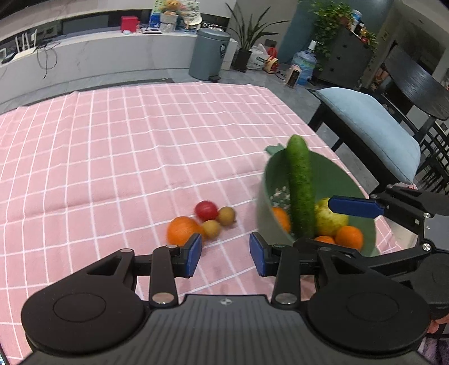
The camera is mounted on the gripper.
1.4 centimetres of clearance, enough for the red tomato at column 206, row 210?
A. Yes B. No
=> B
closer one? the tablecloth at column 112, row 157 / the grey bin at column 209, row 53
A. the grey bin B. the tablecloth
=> B
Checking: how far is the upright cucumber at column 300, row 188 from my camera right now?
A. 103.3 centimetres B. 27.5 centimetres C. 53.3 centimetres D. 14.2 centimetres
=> B
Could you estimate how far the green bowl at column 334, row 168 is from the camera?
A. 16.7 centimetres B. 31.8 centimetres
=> B
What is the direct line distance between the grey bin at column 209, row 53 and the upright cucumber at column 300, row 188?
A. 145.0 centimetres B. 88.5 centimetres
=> A
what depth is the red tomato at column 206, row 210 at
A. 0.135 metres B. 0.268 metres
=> B
